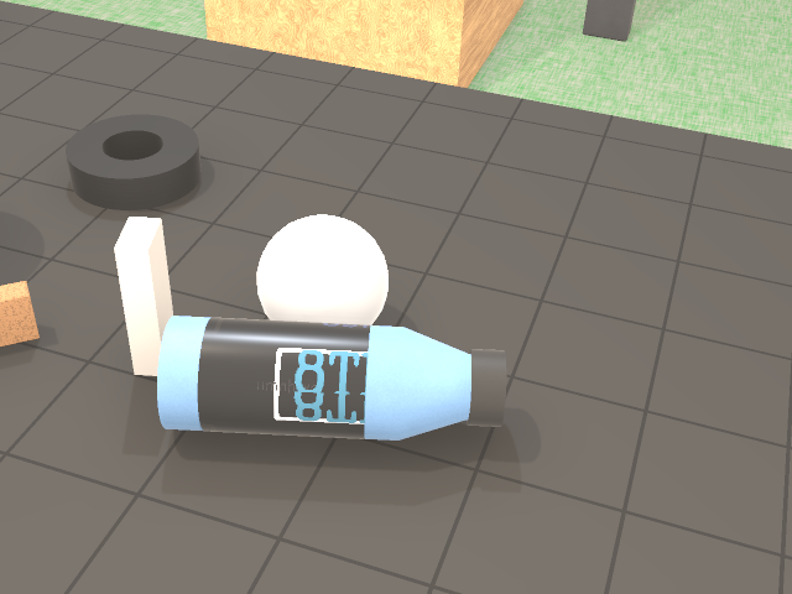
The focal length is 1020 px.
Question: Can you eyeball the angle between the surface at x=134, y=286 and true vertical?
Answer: 0°

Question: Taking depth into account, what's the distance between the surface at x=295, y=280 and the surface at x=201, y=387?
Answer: 62 mm

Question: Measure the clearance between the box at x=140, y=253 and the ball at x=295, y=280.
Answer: 36 mm

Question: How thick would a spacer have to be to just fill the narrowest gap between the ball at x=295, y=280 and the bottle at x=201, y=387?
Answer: 6 mm

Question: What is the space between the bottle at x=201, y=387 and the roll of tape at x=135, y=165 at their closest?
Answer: 134 mm

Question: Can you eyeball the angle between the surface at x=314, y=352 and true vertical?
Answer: 70°

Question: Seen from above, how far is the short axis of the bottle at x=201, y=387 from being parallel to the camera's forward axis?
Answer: 2°

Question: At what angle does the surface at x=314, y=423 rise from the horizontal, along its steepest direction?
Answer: 83°

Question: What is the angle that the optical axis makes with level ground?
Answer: 38°

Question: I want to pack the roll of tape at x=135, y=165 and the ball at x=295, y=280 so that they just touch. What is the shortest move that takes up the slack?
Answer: 105 mm

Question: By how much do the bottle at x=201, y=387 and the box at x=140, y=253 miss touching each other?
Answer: 9 mm

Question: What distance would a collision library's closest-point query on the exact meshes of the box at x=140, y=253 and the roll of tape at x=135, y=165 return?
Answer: 108 mm

